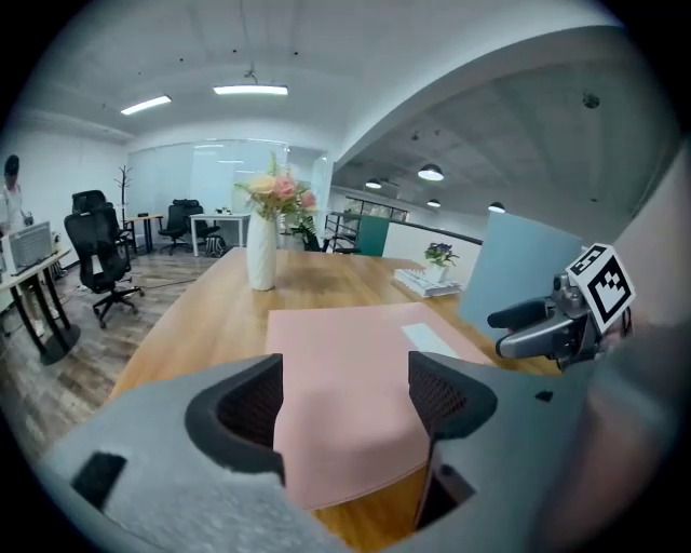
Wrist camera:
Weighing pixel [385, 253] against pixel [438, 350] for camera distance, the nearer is pixel [438, 350].
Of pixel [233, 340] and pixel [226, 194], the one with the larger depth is pixel [226, 194].
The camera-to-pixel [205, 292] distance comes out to 0.33 m.
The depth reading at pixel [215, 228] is 2.78 m.
